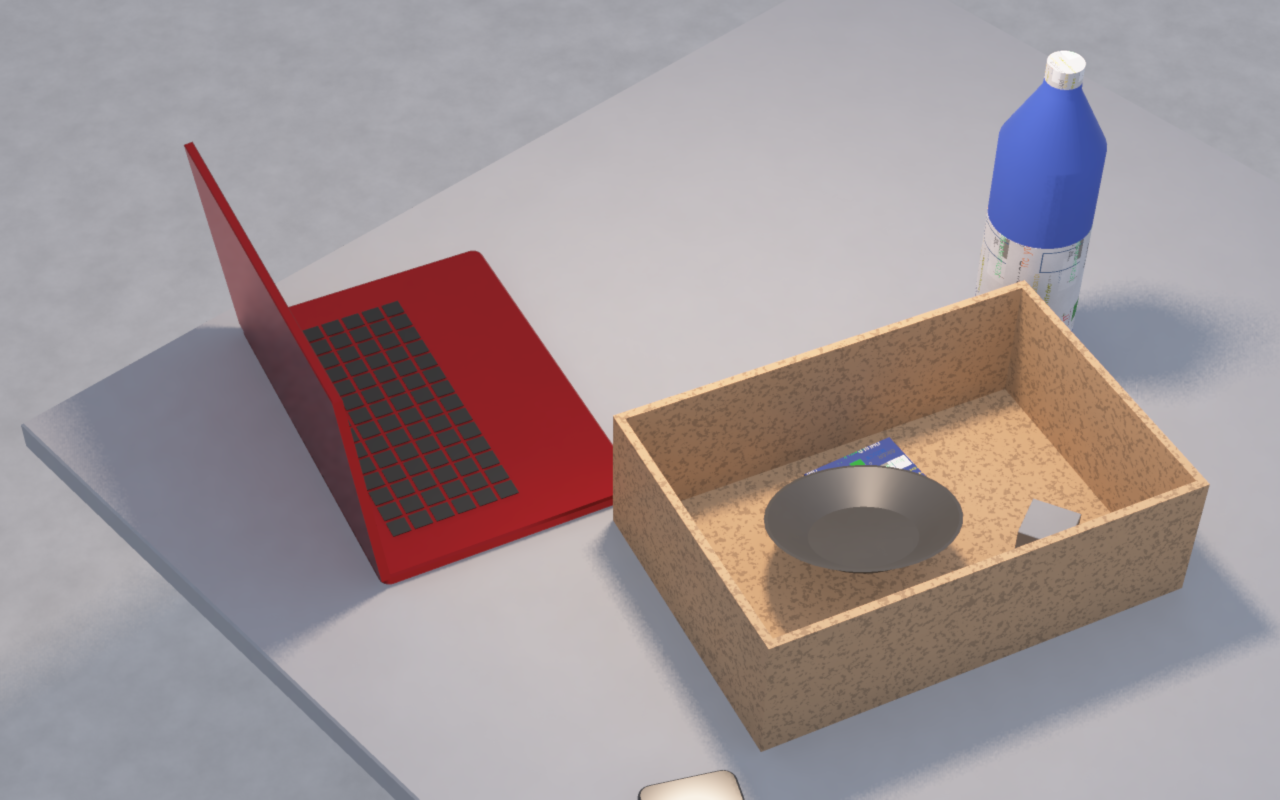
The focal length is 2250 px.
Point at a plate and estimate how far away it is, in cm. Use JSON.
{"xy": [863, 518], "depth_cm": 179.3}
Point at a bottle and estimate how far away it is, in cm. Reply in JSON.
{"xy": [1045, 191], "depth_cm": 181.5}
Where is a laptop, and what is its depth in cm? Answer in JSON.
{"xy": [420, 403], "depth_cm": 192.3}
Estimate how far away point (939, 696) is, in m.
1.716
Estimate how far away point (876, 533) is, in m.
1.773
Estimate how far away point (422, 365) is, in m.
1.956
